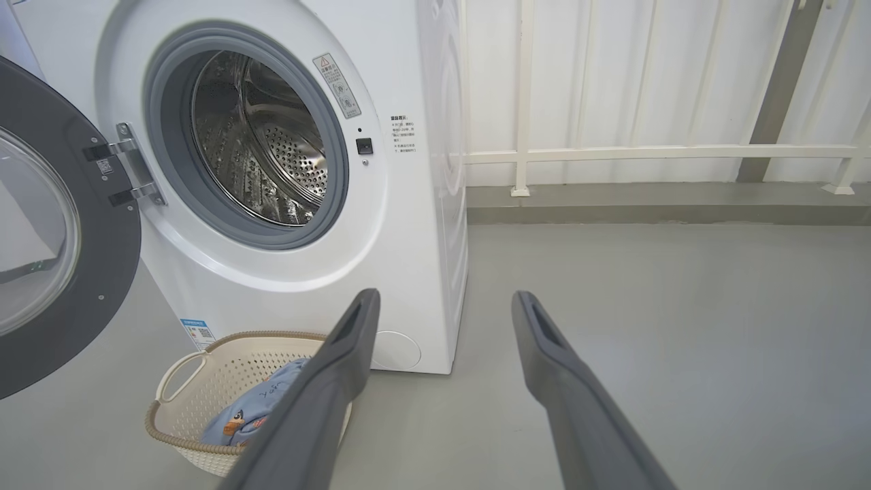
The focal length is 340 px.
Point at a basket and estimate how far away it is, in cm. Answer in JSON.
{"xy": [243, 358], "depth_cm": 63.9}
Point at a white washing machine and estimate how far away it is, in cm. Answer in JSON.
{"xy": [264, 226], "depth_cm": 58.9}
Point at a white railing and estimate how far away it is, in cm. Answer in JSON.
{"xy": [636, 152], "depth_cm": 115.9}
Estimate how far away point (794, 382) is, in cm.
55.1
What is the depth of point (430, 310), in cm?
56.2
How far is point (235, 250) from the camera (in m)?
0.60
